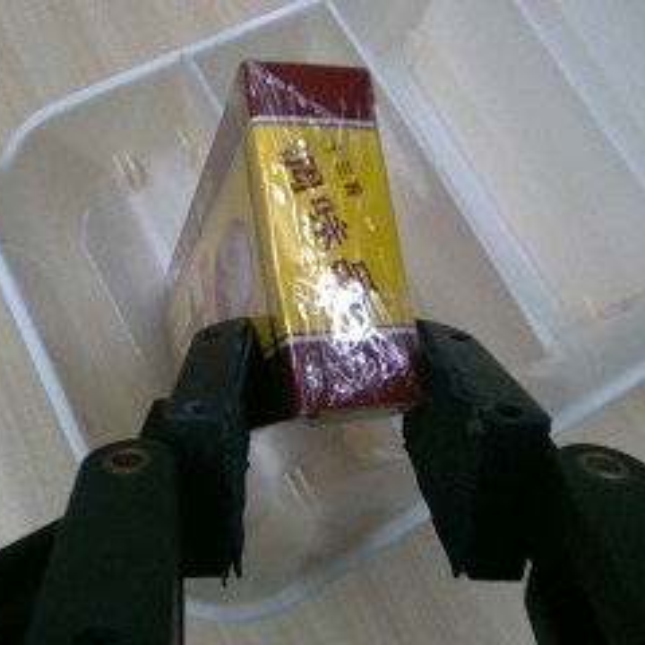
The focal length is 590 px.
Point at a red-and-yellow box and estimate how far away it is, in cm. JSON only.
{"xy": [288, 253], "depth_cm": 8.7}
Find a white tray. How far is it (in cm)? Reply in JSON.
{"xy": [573, 167], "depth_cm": 20.9}
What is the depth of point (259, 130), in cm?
8.9
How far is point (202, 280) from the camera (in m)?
0.16
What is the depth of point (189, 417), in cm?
7.3
